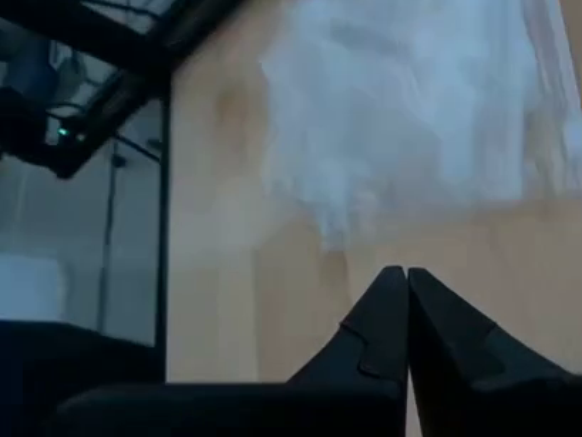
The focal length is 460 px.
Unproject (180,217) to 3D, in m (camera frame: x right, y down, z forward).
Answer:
(-0.095, -0.002, 0.421)

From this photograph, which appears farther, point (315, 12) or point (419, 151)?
point (315, 12)

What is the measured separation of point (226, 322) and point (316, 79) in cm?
18.0

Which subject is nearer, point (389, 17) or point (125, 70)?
point (389, 17)

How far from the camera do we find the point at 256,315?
1.024 feet

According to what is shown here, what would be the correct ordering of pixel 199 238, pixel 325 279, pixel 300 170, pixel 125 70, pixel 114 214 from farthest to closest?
1. pixel 114 214
2. pixel 125 70
3. pixel 199 238
4. pixel 300 170
5. pixel 325 279

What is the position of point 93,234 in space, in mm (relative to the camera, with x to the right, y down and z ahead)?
(-997, 78, 2520)

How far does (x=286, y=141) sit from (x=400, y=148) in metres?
0.10

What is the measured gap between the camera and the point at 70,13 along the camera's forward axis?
1.432 feet

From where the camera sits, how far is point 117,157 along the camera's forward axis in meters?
2.50

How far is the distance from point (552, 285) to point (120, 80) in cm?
51.6

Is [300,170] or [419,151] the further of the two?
[300,170]

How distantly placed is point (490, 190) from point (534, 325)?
0.06 m

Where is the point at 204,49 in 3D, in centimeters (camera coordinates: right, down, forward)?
(-8.2, -16.3, 45.5)

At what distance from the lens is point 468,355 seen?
6.1cm

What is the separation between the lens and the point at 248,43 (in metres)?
0.39

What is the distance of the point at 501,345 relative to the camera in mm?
63

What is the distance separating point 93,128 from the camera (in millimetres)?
611

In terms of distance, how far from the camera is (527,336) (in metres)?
0.18

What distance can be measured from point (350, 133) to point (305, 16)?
12.0 centimetres

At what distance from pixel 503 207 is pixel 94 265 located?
2.47 metres

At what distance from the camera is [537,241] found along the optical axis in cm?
18.1

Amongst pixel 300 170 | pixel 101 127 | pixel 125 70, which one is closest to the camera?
pixel 300 170
